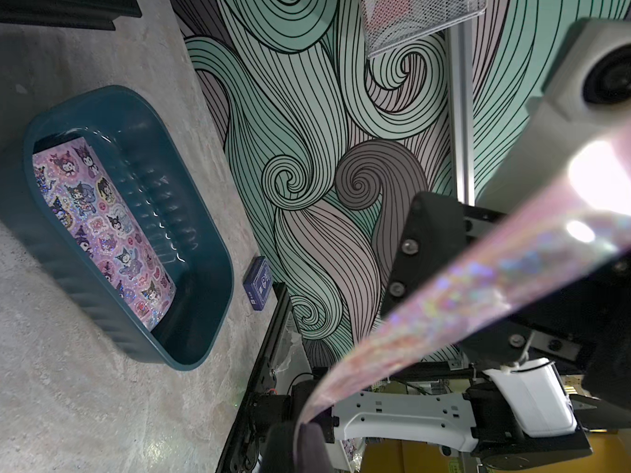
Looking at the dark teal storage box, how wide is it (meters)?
0.164
